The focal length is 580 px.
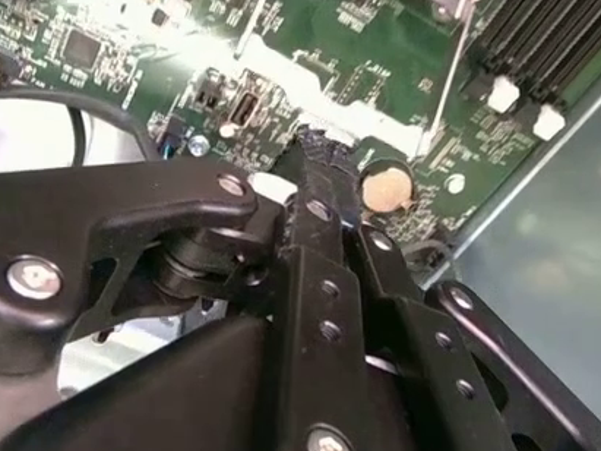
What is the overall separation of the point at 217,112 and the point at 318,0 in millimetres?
53

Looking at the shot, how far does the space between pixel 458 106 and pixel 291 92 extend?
0.061 metres

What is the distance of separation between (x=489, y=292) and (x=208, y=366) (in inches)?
6.40

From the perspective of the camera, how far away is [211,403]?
7.0 centimetres

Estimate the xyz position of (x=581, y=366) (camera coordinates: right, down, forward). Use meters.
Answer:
(0.100, 0.050, 0.210)

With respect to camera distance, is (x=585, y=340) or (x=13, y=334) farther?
(x=585, y=340)

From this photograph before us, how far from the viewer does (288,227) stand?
0.115 metres

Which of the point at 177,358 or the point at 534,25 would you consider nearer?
the point at 177,358

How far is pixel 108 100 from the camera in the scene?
20.7 cm

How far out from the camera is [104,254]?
0.086 meters

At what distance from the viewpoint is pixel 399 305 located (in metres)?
0.103

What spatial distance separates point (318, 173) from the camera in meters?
0.145

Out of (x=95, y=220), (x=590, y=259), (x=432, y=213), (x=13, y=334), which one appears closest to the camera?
(x=13, y=334)

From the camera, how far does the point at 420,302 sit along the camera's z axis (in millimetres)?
114

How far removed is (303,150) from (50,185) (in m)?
0.080

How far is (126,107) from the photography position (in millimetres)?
209

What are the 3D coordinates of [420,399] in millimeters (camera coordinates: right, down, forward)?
(17, 25, 86)

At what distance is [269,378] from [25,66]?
0.172m

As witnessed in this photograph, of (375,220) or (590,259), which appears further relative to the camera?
(375,220)

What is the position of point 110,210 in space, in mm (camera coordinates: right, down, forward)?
(-29, -2, 88)

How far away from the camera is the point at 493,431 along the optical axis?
81 millimetres

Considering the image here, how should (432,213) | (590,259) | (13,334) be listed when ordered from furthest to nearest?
(432,213), (590,259), (13,334)
